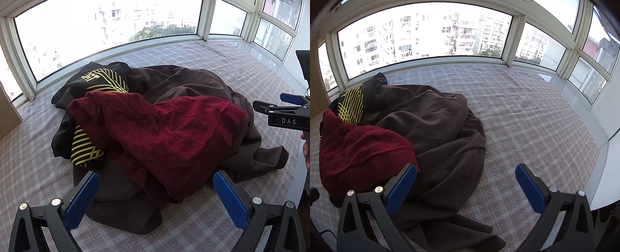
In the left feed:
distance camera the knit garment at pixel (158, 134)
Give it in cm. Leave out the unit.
14.6
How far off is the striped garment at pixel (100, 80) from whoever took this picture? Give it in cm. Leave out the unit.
19.0
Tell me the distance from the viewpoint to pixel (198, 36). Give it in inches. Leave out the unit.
23.6
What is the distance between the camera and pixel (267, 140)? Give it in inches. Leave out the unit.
9.4
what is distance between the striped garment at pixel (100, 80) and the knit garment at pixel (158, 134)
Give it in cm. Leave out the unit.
12.5
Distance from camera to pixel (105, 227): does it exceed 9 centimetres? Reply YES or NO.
YES
